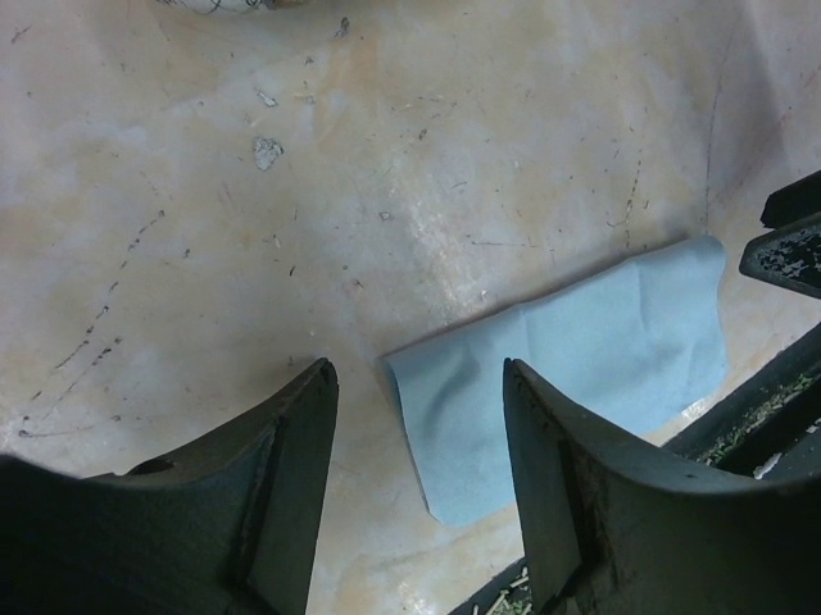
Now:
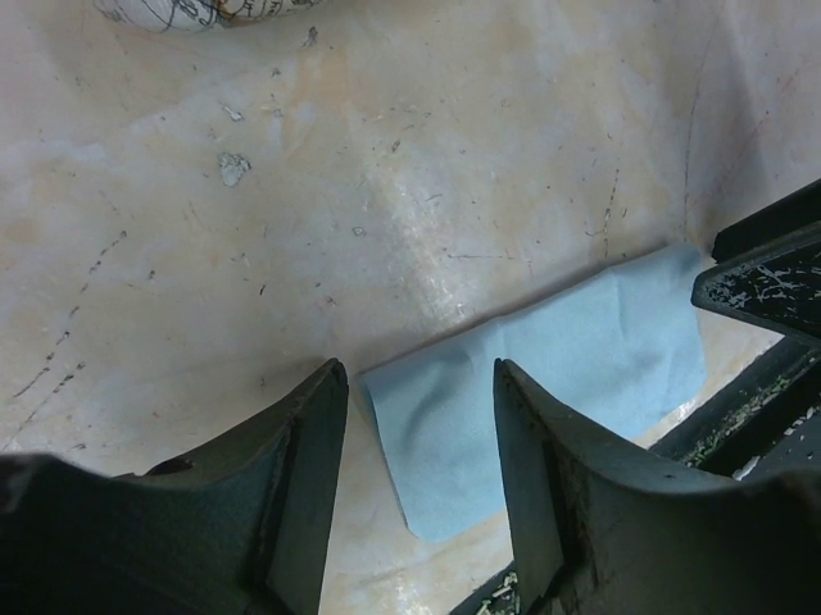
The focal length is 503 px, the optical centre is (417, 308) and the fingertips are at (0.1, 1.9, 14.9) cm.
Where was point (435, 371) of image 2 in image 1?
[457, 355]
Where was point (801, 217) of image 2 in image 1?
out of view
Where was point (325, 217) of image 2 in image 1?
[353, 201]
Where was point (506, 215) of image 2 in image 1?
[528, 204]
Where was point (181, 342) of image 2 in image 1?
[213, 320]
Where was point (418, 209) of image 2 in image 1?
[443, 196]
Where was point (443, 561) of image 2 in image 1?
[463, 547]
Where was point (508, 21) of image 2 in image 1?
[533, 14]
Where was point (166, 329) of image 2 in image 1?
[199, 307]
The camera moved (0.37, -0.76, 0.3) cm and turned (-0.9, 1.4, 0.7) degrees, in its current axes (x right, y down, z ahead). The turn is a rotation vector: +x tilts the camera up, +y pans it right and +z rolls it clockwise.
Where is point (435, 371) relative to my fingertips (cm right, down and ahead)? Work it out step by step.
In image 1: (457, 355)
Lens distortion: small
With the camera's turn undone = (457, 355) rotated by (0.9, -1.4, -0.7) degrees = (445, 347)
Shift in y = 347 - 371 = -24 px
Pixels from centre = 347 - 308 = 39 px
Depth = (focal length * move down - pixels from centre * move ahead) / shift = (503 * (-0.76) - 39 * 0.3) / (-24) = (-382.28 - 11.7) / (-24) = -393.98 / (-24) = 16.4 cm
Right of the camera = (x - centre x) * depth / focal length = (435 - 417) * 16.4 / 503 = 0.6 cm
Down from the camera = (y - centre y) * depth / focal length = (371 - 308) * 16.4 / 503 = 2.1 cm
Offset = (right, down, depth) - fingertips = (0.6, 2.1, 16.4) - (0.1, 1.9, 14.9) = (0.5, 0.2, 1.5) cm
Would closing now pinch that exact spot? maybe
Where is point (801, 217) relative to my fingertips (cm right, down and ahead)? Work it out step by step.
In image 1: out of view, so can't triangulate
Depth ~ 17.8 cm
Right of the camera ~ 13.8 cm
Down from the camera ~ -3.3 cm
Offset = (right, down, depth) - fingertips = (13.8, -3.3, 17.8) - (0.1, 1.9, 14.9) = (13.7, -5.2, 2.9) cm
Would closing now pinch that exact spot? no
